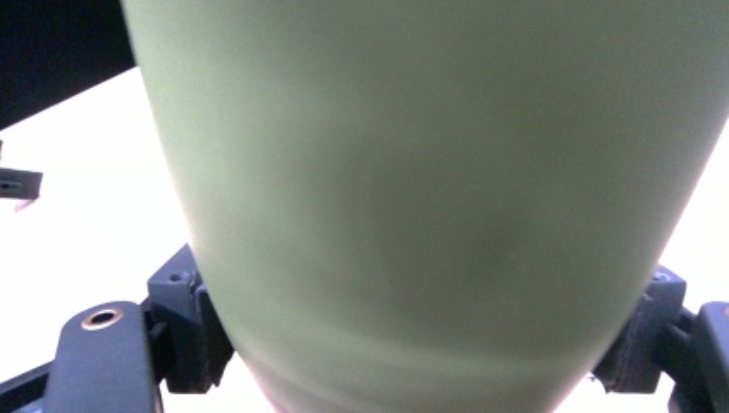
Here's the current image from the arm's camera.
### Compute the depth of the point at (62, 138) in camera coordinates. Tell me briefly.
The depth is 0.388 m.

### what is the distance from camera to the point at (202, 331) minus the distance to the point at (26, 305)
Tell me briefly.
Just about -0.174 m.

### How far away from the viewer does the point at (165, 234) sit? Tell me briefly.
Estimated at 0.278 m.

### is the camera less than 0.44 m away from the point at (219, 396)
Yep

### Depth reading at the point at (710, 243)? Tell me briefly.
It's about 0.232 m away.

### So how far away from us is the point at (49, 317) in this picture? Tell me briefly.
0.238 m from the camera.

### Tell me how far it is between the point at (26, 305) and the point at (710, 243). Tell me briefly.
0.443 m or so.

